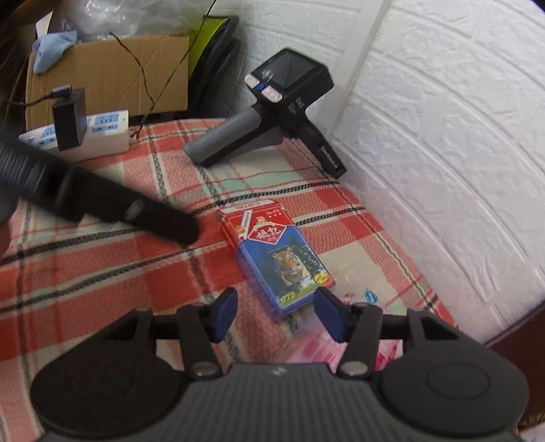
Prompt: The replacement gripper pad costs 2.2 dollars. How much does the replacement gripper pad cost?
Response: The replacement gripper pad costs 2.2 dollars.

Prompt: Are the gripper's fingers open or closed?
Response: Open

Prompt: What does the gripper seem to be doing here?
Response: It seems to be reaching towards the small packages on the cloth, perhaps to pick one up.

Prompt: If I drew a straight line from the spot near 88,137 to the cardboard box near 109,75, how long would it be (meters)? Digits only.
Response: 0.207

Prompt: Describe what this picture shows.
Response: Black gripper fingers are near a reddish-orange pack and a pink packet on a patterned cloth, with a black device and a brown box behind them next to a pale wall.

